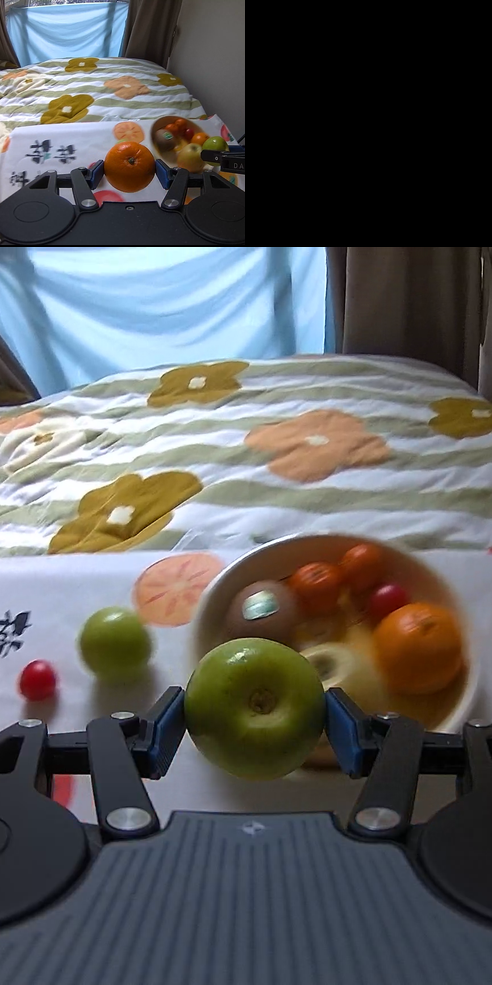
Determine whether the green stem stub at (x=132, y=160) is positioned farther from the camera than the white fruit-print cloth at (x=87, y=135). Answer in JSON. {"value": false}
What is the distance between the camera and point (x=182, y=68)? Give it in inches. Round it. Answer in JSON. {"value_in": 48}
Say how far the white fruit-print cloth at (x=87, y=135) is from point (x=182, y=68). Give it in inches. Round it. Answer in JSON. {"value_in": 48}
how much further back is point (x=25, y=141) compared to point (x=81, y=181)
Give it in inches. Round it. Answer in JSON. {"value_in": 9}
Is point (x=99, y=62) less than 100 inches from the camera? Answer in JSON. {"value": true}
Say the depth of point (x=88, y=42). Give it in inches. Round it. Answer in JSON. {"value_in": 52}
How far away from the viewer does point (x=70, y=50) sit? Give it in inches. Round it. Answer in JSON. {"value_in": 52}
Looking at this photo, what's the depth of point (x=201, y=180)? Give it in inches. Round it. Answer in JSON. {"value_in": 3}
